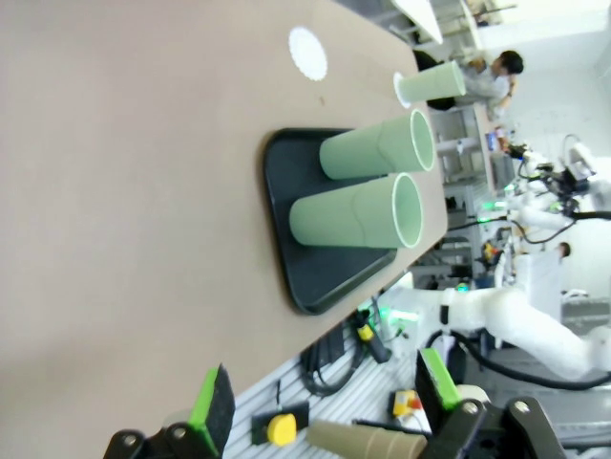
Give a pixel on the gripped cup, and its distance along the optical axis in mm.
I don't see any gripped cup in this image.
distance the tray at column 286, row 257 and the surface at column 180, row 181
About 178 mm.
